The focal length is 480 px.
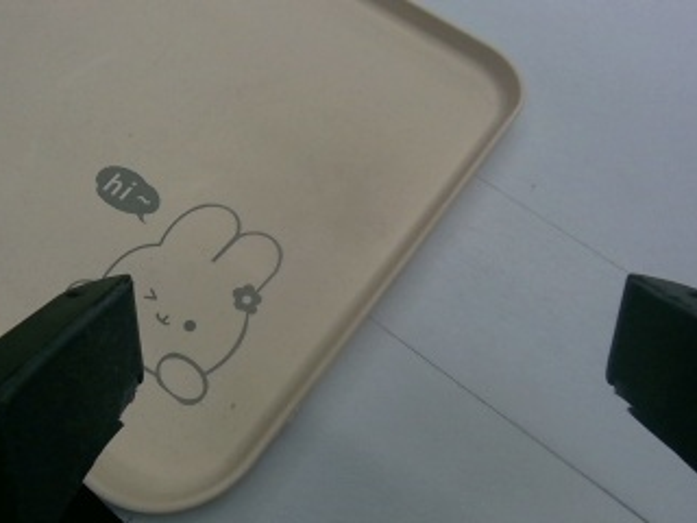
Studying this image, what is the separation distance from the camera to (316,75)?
24.1 cm

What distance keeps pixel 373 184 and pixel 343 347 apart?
0.255ft

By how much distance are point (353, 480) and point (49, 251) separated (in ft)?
0.475

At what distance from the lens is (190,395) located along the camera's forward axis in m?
0.165

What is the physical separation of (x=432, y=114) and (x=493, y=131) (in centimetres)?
3.1

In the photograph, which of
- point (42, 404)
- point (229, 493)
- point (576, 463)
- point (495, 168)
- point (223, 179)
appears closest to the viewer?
point (42, 404)

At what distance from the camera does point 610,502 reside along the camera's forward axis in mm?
169

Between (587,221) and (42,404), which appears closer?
(42,404)

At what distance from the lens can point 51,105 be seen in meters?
0.213

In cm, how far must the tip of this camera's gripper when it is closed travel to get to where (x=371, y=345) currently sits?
7.4

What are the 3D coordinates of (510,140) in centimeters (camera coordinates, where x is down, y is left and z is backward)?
(-6.0, -8.0, -23.7)

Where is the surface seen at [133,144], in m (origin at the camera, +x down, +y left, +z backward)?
(-0.053, 0.097, -0.209)

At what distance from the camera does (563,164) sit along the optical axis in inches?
9.25

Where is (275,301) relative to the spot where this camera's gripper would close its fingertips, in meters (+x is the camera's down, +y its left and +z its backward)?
(0.009, 0.033, -0.072)

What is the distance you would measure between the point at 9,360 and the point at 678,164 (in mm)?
289

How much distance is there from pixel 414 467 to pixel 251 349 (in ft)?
0.234

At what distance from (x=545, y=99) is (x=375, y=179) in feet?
0.360

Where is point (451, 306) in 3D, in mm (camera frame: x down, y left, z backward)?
(18, -42, -193)

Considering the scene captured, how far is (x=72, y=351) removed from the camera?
2.63 inches

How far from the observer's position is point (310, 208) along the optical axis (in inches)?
8.11

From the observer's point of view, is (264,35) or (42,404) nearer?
(42,404)

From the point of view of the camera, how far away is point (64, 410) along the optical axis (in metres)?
0.065

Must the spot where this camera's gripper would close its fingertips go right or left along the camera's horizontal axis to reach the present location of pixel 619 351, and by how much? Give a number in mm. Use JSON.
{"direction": "right", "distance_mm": 50}

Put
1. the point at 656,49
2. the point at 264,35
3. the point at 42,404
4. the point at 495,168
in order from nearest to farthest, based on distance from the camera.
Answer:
the point at 42,404 < the point at 495,168 < the point at 264,35 < the point at 656,49

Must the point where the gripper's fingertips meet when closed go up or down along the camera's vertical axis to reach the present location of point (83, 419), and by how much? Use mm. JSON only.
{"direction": "down", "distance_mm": 18}

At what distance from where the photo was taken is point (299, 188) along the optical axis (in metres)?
0.210

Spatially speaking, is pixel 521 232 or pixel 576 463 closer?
pixel 576 463
